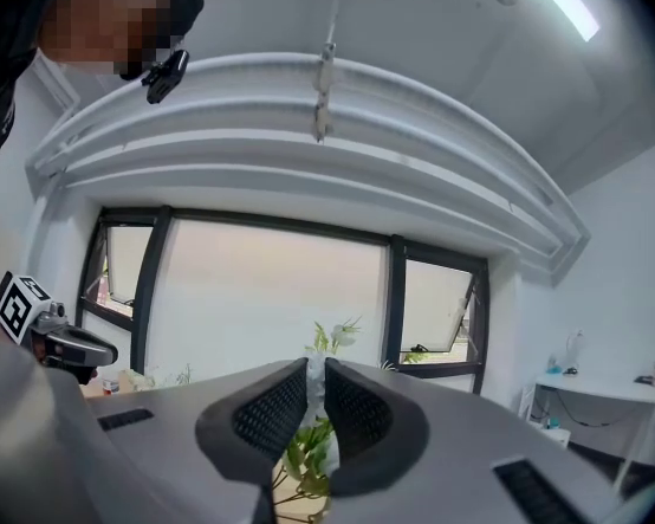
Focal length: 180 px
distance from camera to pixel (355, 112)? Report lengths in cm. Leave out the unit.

62.3

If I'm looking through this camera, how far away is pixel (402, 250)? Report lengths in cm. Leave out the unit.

115.0

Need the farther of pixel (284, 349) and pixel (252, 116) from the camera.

pixel (284, 349)

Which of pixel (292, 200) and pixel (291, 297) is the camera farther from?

pixel (291, 297)

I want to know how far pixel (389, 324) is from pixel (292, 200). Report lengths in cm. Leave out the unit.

91.5

